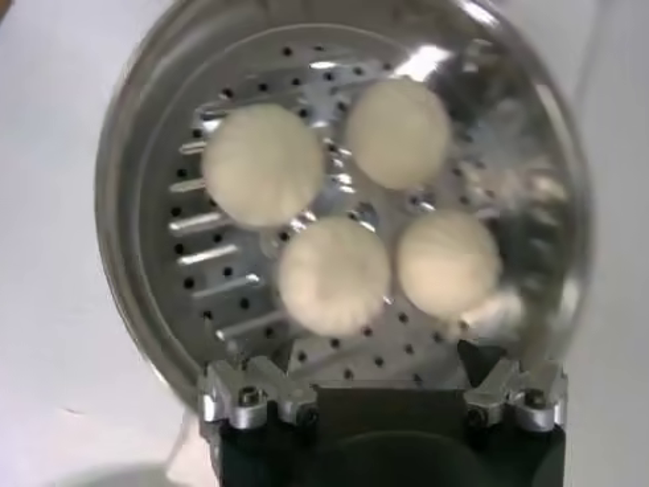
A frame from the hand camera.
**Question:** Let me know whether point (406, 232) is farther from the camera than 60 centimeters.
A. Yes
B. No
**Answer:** B.

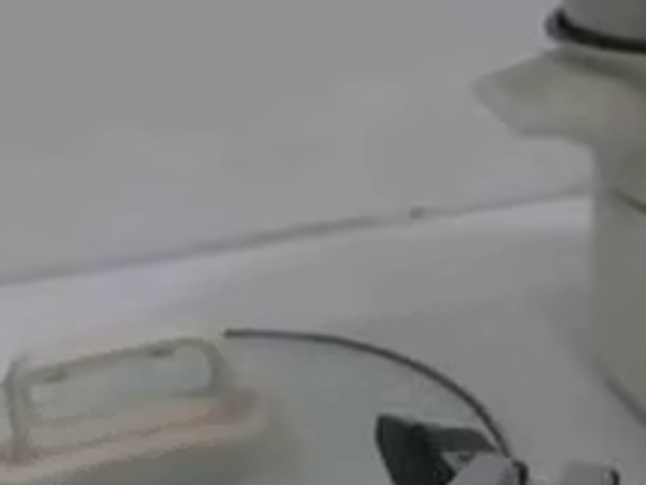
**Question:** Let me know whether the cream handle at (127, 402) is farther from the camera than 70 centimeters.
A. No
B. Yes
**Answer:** A.

